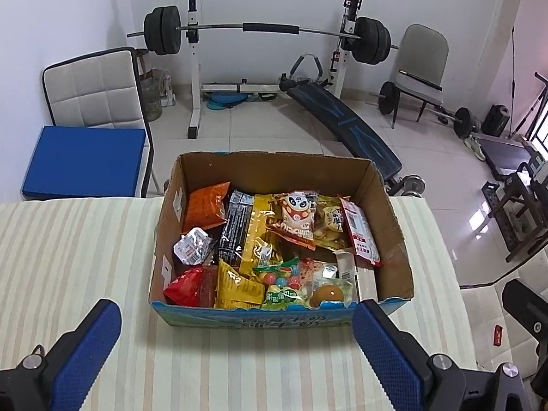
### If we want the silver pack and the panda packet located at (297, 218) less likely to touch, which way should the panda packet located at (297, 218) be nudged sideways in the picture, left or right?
Right

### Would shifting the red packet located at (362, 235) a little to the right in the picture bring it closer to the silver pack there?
No

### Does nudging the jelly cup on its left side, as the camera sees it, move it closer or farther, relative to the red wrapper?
Farther

